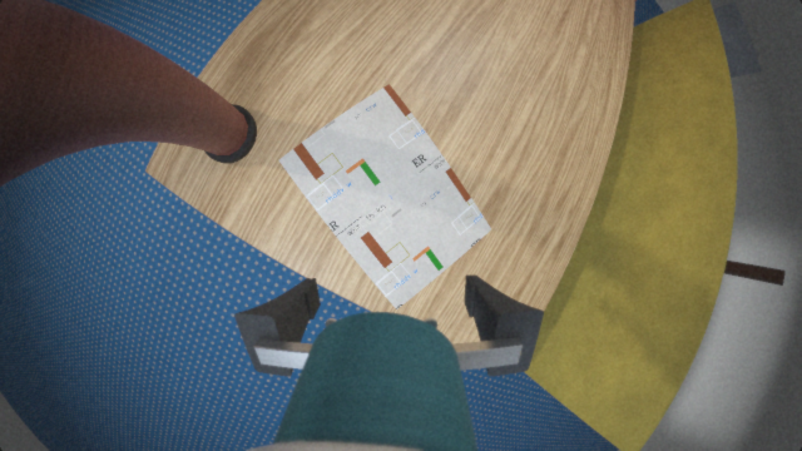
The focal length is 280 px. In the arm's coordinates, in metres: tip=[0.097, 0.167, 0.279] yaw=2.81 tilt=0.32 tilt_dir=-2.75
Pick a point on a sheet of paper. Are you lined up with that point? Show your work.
Sheet of paper: pixel (387, 194)
Going straight down, the gripper lands at: (355, 235)
Error right in the picture ≈ 0.051 m
Error up in the picture ≈ 0.060 m
Picture right, in the arm's axes = (cos(yaw), sin(yaw)) = (cos(2.81), sin(2.81)) = (-0.946, 0.326)
Picture up, in the arm's axes = (-sin(yaw), cos(yaw)) = (-0.326, -0.946)
Move = error right · picture right + error up · picture up = 0.051 · (-0.946, 0.326) + 0.060 · (-0.326, -0.946) = (-0.068, -0.040) m
New position = tip + move = (0.097, 0.167) + (-0.068, -0.040) = (0.029, 0.127) m
Length of the move = √((-0.068)² + (-0.040)²) = 0.079 m
Lined up (within 0.02 m)? 0.079 ≥ 0.02, so no
